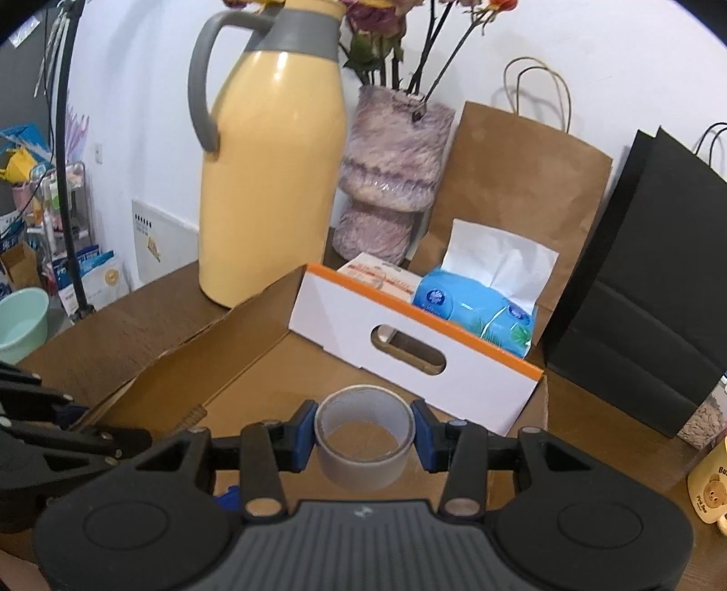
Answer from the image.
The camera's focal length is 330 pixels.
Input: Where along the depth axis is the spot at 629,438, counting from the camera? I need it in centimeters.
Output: ~30.5 centimeters
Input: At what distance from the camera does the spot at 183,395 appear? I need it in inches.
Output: ~8.1 inches
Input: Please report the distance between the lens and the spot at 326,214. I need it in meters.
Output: ~0.324 meters
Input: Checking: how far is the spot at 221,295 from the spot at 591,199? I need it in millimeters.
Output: ~440 millimeters
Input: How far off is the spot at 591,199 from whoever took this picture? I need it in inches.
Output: ~12.7 inches
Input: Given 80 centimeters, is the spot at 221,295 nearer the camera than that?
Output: yep
